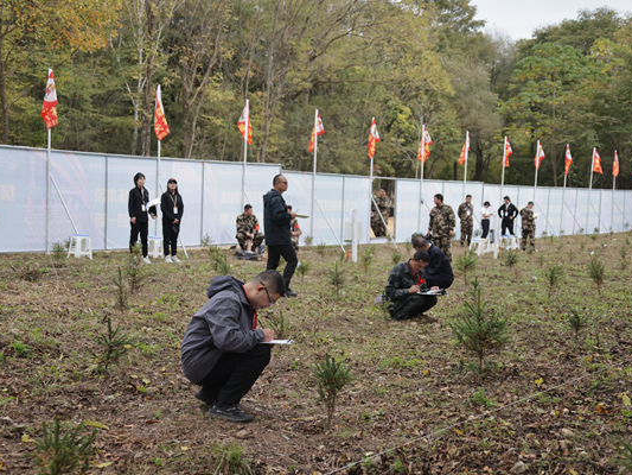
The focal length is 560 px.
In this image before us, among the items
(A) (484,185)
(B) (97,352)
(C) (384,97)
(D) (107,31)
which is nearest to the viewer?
(B) (97,352)

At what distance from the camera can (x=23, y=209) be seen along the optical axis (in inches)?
515

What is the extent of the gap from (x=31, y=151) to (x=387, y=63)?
21864 millimetres

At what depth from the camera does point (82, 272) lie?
10.6m

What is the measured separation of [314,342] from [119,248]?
9263mm

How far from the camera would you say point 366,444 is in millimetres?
4035

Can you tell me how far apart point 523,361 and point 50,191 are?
37.8 ft

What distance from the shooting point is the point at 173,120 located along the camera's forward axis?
99.9 feet

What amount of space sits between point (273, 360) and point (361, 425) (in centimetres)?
195

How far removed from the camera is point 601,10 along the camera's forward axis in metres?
46.4

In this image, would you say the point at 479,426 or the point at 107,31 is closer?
the point at 479,426

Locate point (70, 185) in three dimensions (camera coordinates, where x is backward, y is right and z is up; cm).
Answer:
(-1375, -591, 124)

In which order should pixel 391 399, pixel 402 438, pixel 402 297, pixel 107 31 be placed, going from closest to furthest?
1. pixel 402 438
2. pixel 391 399
3. pixel 402 297
4. pixel 107 31

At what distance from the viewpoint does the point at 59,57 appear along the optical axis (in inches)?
895

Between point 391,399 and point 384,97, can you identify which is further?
point 384,97

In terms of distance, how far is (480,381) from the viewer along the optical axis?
17.2ft

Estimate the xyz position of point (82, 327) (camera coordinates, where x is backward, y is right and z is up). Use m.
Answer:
(-6.68, -2.73, -1.05)

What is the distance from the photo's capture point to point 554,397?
4.74m

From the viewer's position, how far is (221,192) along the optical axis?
53.3ft

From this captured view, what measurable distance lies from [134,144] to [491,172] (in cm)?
3725

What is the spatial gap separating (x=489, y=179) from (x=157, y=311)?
50.8 m

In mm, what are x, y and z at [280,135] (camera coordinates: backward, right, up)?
(-30827, -1935, 5534)

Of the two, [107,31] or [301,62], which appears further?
[301,62]
